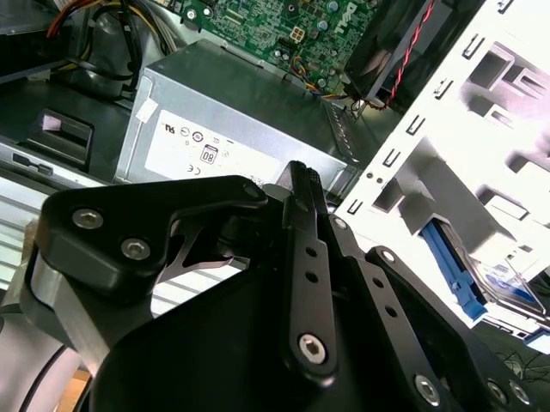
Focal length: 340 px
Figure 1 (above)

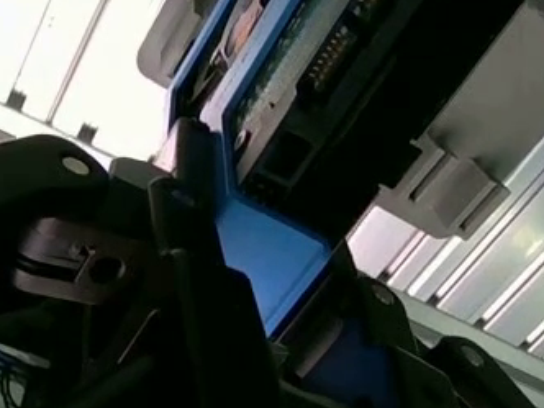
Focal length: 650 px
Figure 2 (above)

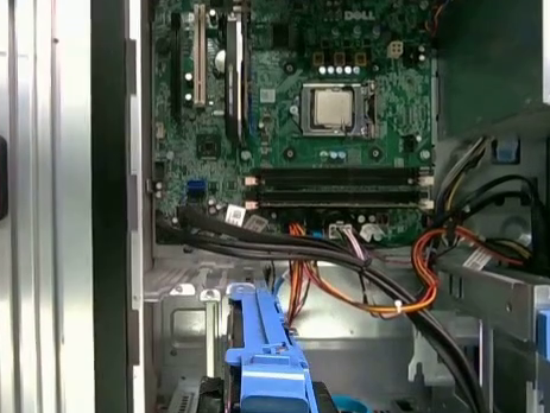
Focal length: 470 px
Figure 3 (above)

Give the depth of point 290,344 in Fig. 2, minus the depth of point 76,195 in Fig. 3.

-28 cm

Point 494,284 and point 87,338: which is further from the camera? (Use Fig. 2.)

point 494,284

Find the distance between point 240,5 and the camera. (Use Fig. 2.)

22 cm

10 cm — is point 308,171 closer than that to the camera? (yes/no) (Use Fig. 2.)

no

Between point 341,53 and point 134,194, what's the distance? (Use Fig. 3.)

24 cm

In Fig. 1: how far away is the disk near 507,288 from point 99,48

44 cm

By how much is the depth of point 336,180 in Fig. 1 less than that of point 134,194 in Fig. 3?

4 cm

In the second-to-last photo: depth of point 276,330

14 cm

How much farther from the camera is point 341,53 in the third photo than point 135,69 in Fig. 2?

8 cm

